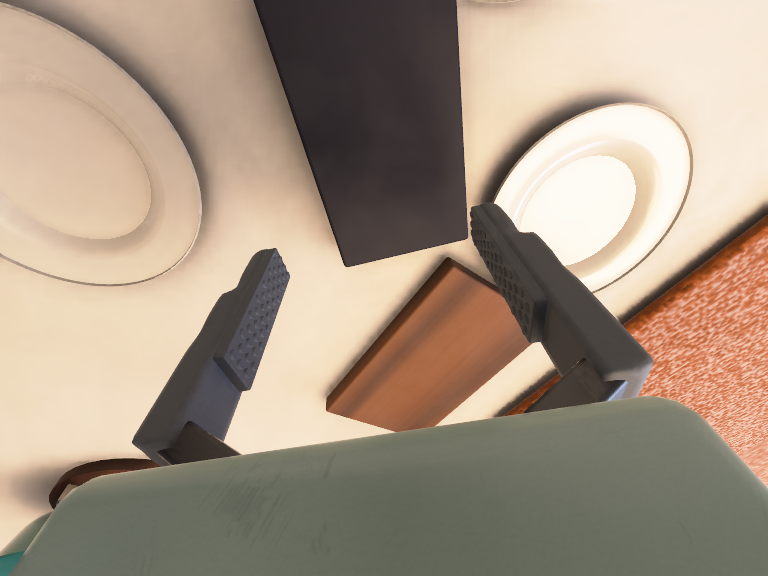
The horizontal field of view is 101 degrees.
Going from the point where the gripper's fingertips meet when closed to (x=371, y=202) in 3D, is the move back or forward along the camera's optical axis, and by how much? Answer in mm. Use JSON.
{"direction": "forward", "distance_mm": 19}

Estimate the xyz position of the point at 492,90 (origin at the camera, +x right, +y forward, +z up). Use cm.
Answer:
(5.3, 15.2, 9.6)

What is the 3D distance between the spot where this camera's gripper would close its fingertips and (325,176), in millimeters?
40

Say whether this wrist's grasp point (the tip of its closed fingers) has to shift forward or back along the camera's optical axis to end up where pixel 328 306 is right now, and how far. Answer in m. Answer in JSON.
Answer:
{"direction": "forward", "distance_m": 0.081}

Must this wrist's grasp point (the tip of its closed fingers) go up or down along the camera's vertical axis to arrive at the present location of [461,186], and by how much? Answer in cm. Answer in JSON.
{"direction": "up", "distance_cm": 3.0}

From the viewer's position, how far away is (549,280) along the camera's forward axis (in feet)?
0.263

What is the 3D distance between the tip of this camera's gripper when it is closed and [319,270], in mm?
74

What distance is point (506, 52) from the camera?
0.144 m

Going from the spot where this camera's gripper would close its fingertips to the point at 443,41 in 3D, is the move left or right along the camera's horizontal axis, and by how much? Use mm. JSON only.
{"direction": "right", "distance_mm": 26}

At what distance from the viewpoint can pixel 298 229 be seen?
18.1cm

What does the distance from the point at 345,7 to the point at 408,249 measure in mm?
102

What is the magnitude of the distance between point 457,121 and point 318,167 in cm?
6.4

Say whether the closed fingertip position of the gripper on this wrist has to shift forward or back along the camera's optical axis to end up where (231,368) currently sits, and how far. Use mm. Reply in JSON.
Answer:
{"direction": "back", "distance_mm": 46}

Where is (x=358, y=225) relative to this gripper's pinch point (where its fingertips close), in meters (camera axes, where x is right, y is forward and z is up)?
(-0.009, 0.026, 0.013)

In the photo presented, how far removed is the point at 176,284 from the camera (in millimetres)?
192

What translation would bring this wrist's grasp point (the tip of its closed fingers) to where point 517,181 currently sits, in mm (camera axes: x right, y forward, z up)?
(75, 33, 38)

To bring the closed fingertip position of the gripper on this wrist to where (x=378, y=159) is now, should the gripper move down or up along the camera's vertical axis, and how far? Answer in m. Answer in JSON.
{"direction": "up", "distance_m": 0.039}

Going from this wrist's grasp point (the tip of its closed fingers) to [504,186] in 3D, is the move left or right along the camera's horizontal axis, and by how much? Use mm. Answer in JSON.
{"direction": "right", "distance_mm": 68}

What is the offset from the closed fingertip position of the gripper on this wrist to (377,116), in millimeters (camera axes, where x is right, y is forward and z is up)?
(1, -2, 53)

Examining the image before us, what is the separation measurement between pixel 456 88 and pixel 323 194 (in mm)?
72
